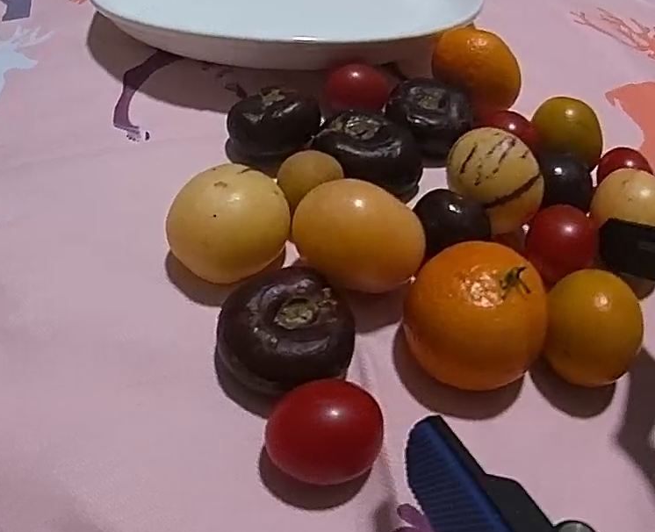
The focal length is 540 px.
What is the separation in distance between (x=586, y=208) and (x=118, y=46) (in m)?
0.277

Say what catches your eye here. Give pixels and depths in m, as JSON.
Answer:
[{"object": "tomato", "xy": [322, 430], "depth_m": 0.130}]

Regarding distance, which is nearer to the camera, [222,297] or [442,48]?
[222,297]

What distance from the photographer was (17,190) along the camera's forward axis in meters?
0.211

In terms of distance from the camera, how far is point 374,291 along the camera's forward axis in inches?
6.85

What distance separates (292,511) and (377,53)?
21.0cm

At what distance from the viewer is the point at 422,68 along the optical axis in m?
0.296

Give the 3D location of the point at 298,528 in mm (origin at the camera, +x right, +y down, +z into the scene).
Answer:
(-5, 70, 133)

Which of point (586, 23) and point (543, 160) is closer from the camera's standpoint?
point (543, 160)

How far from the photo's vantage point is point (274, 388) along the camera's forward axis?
151 mm

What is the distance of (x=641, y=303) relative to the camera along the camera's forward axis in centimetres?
19.7

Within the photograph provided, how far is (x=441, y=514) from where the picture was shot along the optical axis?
9.7 cm

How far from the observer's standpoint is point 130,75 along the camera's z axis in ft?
0.905

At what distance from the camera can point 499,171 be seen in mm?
190

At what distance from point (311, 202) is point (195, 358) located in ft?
0.203

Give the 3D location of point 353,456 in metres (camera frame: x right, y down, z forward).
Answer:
(0.008, 0.047, 0.131)

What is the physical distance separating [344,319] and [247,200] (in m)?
0.050

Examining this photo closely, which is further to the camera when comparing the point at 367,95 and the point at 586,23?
the point at 586,23
